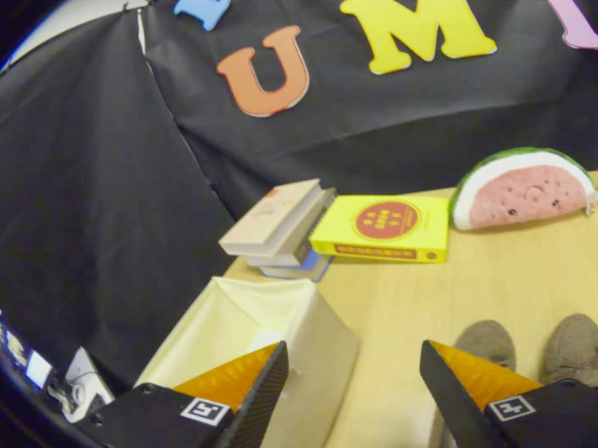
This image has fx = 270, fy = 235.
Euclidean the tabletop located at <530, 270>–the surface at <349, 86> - 27 inches
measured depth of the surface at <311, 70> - 27 inches
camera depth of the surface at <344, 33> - 23 inches
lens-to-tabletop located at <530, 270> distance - 12 inches
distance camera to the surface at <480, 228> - 17 inches
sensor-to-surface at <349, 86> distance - 27 inches
